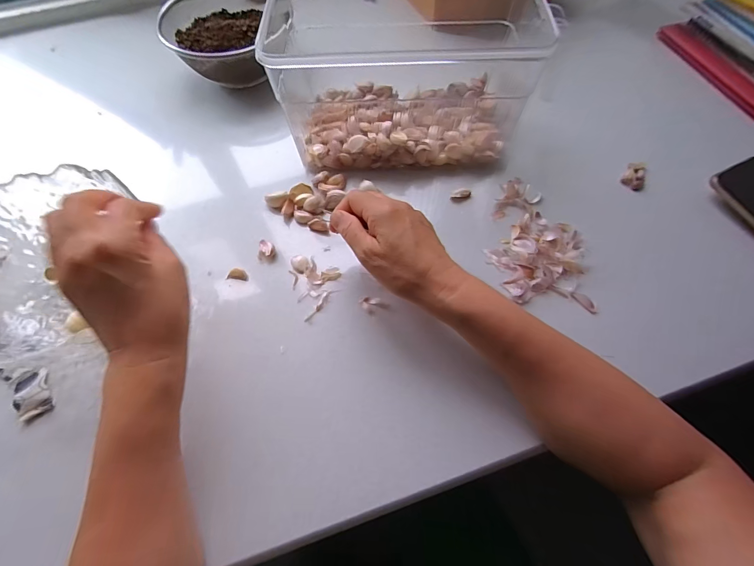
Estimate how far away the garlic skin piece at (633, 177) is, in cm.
42.2
